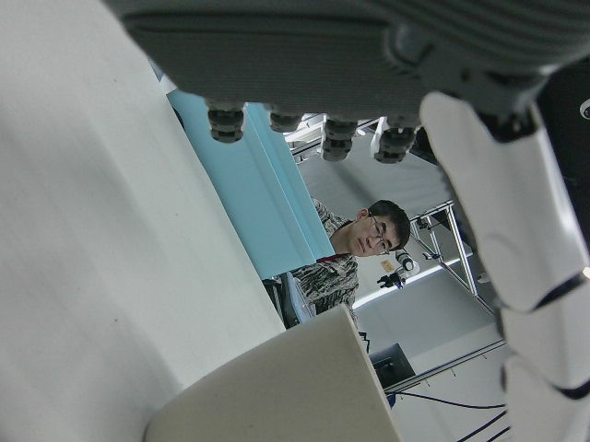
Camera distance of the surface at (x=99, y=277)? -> 21.4 cm
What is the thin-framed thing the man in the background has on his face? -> Glasses
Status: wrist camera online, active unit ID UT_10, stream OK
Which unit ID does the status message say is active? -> UT_10
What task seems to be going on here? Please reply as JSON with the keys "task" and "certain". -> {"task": "a robot hand is held near a cream-coloured object by a white surface, perhaps to grasp it", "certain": false}
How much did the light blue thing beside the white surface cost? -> Can't tell from a photo
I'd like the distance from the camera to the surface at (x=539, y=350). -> 8.0 cm
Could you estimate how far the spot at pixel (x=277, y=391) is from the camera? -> 17.5 cm
